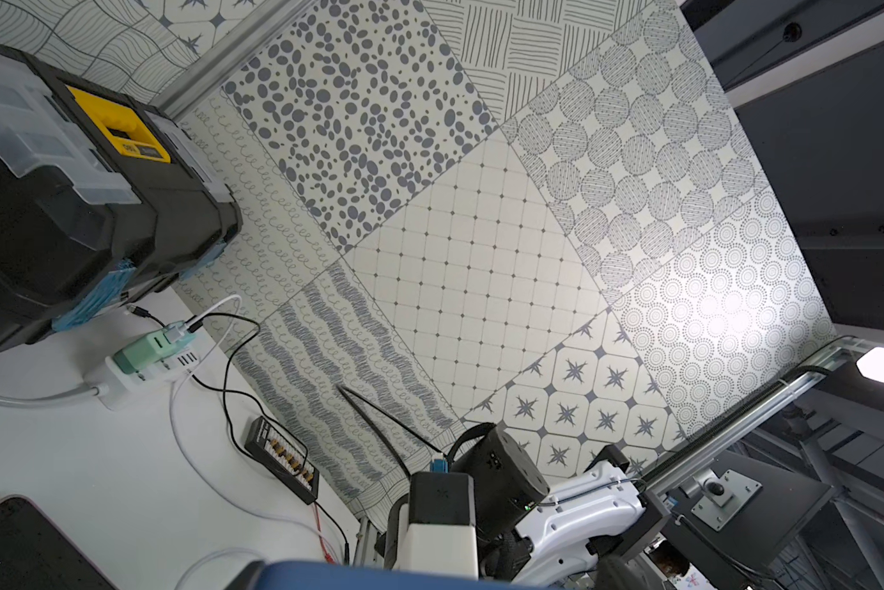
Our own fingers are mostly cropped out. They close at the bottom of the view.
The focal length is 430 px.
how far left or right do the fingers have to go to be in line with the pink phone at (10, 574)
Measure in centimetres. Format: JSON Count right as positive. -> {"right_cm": -28.0}
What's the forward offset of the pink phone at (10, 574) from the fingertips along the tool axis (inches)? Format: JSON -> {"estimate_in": 4.9}
